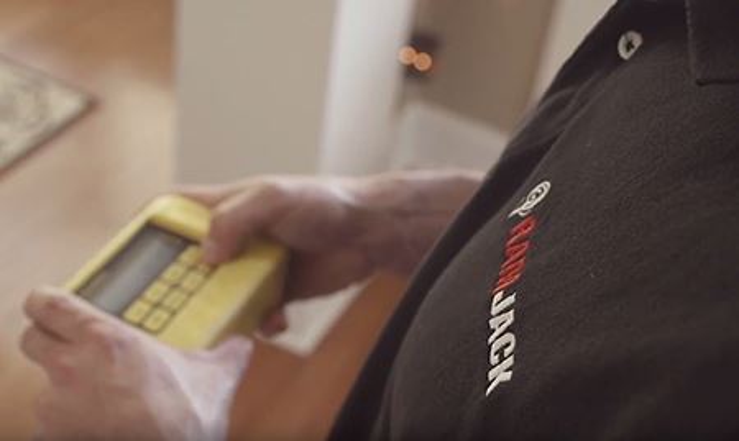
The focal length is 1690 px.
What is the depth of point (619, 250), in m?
0.644
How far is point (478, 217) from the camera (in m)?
0.771
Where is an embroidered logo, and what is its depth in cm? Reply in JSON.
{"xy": [508, 289], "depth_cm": 68.7}
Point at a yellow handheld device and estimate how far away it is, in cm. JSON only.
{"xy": [179, 277], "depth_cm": 86.9}
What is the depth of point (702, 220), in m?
0.622
